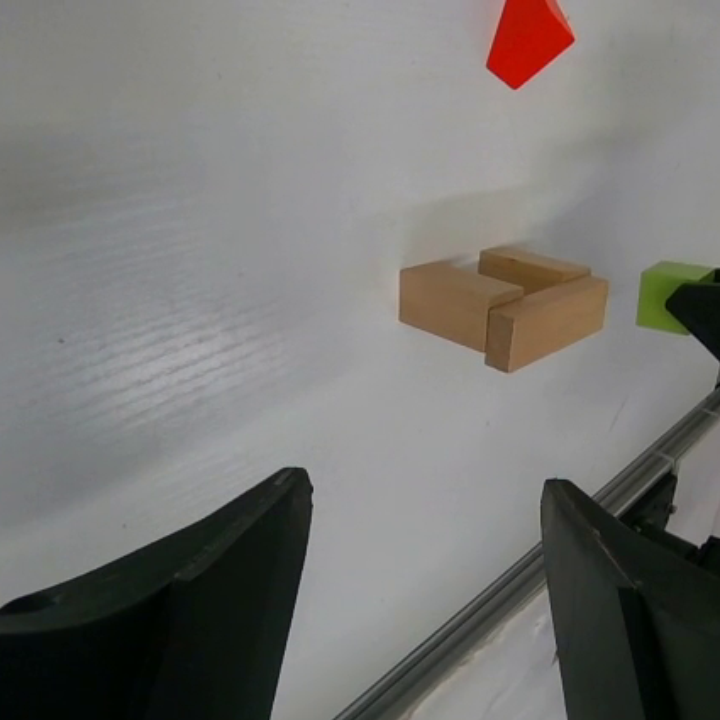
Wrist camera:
**How far from the tips of my gripper is the long tan wooden block seen at 529,329? Answer in a sentence.**
Measured at the fingertips, my distance to the long tan wooden block seen at 529,329 is 5.3 inches.

**Is 4 inches more than the distance from the fingertips to the lime green block seen at 664,278? (Y/N)**
N

**If the jaws kept going straight ahead, would they pass within 1.6 inches of the tan plank seen at 507,263? (Y/N)**
N

**How much reach is still needed along the approach axis to get level with the tan plank seen at 507,263? Answer in a sentence.**
In the gripper's forward direction, the gap from the tips to the tan plank seen at 507,263 measures 7.0 inches.

